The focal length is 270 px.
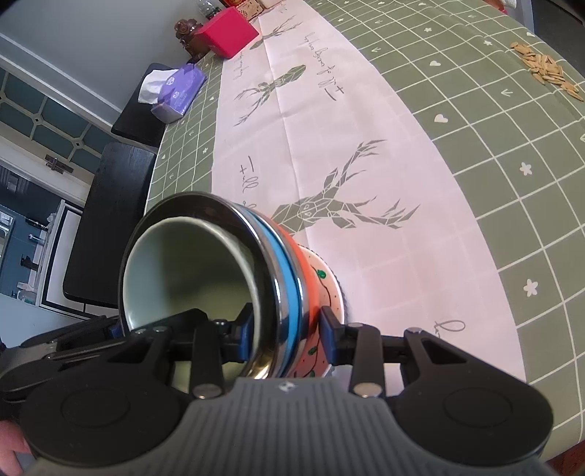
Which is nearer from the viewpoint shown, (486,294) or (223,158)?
(486,294)

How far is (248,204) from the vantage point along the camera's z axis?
353mm

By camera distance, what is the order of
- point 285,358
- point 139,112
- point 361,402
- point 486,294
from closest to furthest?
point 361,402 → point 285,358 → point 486,294 → point 139,112

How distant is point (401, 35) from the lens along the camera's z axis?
31.3 centimetres

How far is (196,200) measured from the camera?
5.24 inches

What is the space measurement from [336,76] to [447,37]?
0.193 meters

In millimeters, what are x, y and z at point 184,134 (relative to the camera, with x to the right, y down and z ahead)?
(-242, -258, 565)

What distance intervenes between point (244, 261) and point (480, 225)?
19.6 cm

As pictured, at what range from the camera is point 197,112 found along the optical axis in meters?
0.576

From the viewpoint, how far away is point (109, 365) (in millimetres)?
59

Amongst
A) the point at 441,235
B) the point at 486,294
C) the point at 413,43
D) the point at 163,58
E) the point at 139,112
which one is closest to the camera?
the point at 486,294

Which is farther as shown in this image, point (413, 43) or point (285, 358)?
point (413, 43)

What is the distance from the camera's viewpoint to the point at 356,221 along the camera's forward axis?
25.8cm

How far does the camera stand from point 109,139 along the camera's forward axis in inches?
52.30

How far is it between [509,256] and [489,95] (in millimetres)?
189

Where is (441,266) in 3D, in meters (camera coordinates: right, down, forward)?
(0.125, 0.016, 0.200)

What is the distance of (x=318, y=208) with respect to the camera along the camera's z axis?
0.288m

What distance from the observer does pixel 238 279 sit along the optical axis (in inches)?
6.50

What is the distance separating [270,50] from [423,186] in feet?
1.669

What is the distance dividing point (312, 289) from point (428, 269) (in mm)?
127

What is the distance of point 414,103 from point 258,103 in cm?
27.9

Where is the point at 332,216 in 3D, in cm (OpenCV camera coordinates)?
(4.5, -3.1, 27.5)

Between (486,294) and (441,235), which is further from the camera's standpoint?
(441,235)
